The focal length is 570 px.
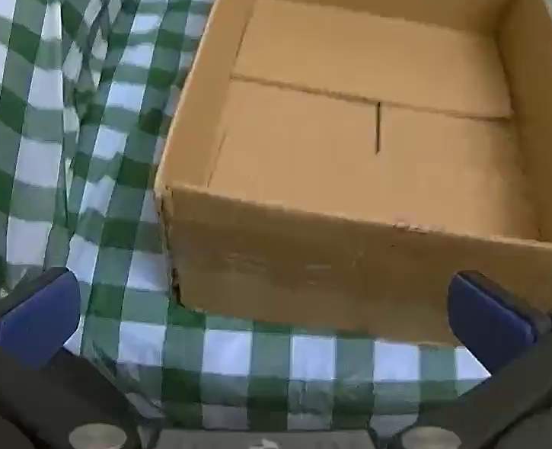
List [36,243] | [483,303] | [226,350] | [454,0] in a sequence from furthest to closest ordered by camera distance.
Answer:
[454,0]
[226,350]
[36,243]
[483,303]

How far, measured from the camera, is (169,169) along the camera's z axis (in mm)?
319

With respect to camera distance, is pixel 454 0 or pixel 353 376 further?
pixel 454 0

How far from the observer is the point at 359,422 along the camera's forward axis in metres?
0.383

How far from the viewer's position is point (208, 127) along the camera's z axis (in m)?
0.418

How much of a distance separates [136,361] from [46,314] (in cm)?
27.8

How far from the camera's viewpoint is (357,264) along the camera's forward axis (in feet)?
1.051

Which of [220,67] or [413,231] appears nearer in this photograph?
[413,231]

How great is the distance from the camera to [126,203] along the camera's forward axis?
0.443 m

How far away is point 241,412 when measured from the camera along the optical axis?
390 mm

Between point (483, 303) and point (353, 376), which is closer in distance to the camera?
point (483, 303)

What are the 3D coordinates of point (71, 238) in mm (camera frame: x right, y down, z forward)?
(-155, 14, 414)

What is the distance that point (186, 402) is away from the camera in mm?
392

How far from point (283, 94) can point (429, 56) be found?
0.527 ft

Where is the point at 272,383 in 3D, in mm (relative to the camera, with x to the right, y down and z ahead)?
(-2, 112, 386)

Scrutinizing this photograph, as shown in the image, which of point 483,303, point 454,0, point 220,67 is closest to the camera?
point 483,303

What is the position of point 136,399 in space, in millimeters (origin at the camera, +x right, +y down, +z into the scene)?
(-101, 131, 396)

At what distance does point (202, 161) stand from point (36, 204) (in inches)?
4.95

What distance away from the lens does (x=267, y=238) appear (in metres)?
0.313

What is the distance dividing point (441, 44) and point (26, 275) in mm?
444

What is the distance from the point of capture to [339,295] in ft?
1.151

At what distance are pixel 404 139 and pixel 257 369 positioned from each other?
0.751ft

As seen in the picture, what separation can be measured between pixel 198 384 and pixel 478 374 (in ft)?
0.657
